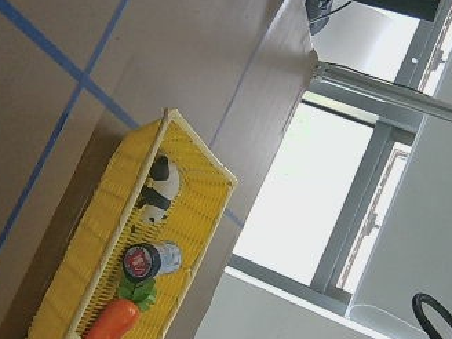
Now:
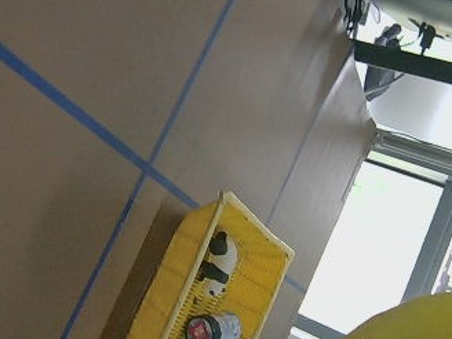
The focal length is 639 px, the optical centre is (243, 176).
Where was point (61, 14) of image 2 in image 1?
out of view
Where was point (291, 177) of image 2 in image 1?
[233, 103]
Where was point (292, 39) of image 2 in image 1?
out of view
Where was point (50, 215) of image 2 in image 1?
out of view
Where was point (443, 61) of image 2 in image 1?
out of view
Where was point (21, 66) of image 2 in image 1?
out of view
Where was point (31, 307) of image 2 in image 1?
out of view
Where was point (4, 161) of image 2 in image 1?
out of view
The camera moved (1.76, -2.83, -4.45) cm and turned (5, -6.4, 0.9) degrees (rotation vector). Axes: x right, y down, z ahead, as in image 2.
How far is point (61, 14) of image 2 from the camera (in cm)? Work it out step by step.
Match in image 1: out of view, so can't triangulate
Estimated depth ≈ 50.2 cm
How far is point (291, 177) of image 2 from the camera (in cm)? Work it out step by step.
Match in image 1: (233, 103)
Lens distortion: small
With the camera's turn undone = (233, 103) rotated by (-5, 6.4, -0.9) degrees = (304, 159)
Parallax in y = 159 - 177 = -18 px
Pixels from centre = 159 - 176 = -17 px
Depth = (focal length · move down - pixels from centre · move ahead) / parallax = (639 · (-2.83) - (-17) · (-4.45)) / (-18) = (-1808.37 - 75.65) / (-18) = -1884.02 / (-18) = 104.7 cm
